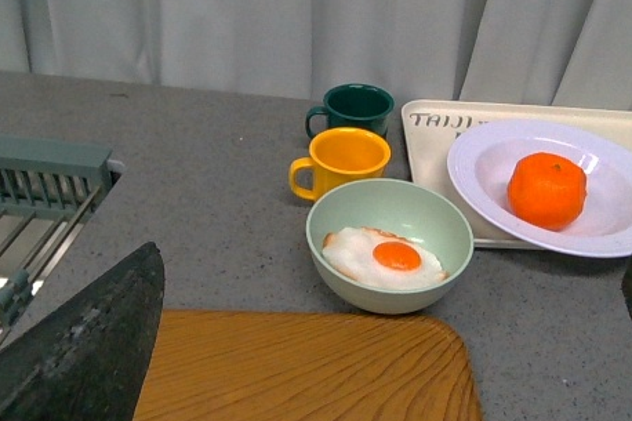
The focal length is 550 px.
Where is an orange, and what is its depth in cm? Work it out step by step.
Position in the image: (548, 191)
Edge pixels: (511, 179), (584, 203)
Span in the image = √((584 − 511)² + (203 − 179)²) = 77 px
True span ≈ 7.0 cm
Depth = focal length × true span / span in the image = 550 × 7.0 / 77 = 50.0 cm
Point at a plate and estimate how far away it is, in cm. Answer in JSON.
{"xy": [621, 204], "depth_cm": 57.0}
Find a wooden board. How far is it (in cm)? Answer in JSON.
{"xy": [307, 402], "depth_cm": 36.1}
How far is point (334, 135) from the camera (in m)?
0.542
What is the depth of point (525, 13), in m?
0.649
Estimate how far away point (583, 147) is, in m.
0.628
